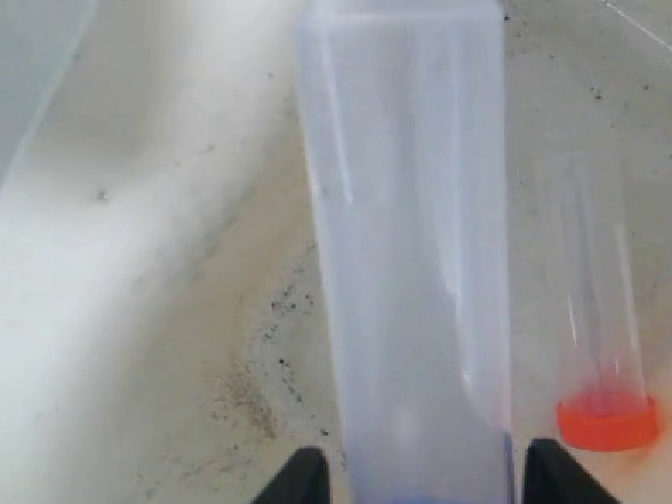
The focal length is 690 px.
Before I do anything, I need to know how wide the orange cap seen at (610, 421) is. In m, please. Maybe 0.022 m.
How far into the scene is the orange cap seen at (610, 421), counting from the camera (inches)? That's 10.2 in.
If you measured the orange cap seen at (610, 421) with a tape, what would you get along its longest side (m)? It comes to about 0.038 m.
